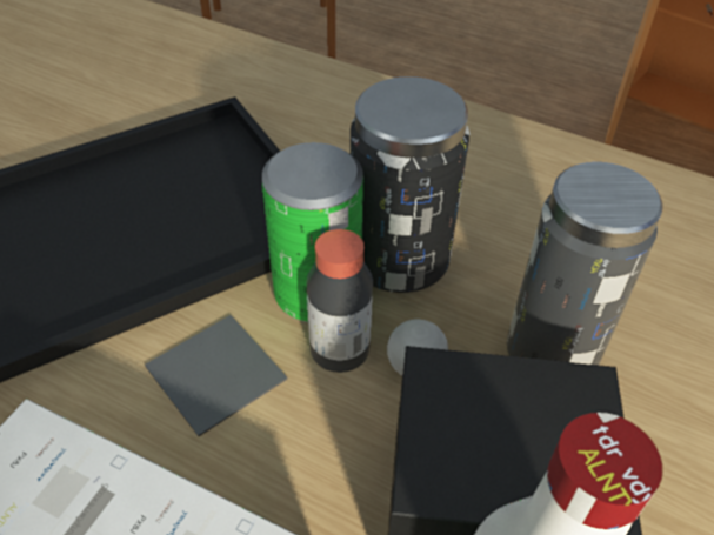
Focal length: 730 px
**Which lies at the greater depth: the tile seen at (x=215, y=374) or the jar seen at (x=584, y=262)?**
the tile

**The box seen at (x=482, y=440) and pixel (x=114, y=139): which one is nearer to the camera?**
the box seen at (x=482, y=440)

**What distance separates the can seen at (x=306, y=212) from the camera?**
45.4 cm

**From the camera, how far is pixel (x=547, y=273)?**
43.6 cm

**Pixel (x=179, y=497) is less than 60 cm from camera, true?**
yes

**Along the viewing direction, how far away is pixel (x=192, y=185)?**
64.0 cm

